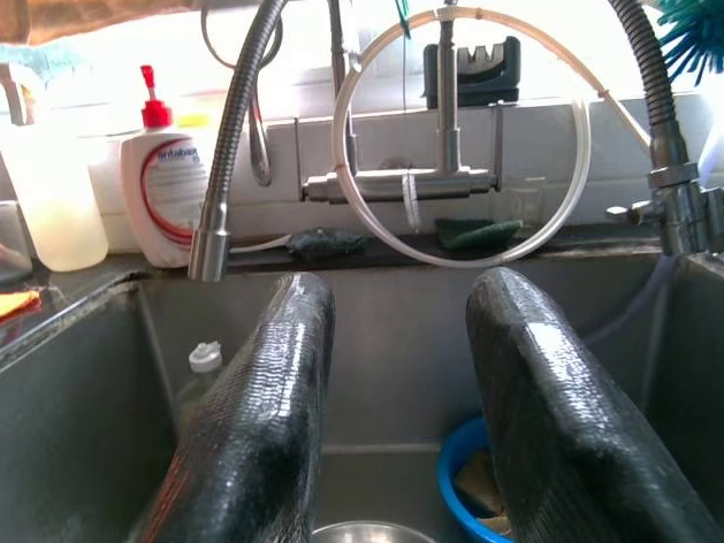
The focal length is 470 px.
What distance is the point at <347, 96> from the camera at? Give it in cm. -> 40.0 centimeters.
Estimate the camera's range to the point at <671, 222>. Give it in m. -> 0.258 meters.
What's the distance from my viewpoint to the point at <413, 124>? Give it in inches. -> 17.5 inches.
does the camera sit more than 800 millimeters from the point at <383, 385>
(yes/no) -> No.
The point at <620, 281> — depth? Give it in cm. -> 41.4 centimeters.
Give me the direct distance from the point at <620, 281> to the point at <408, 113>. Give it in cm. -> 25.6 centimeters.
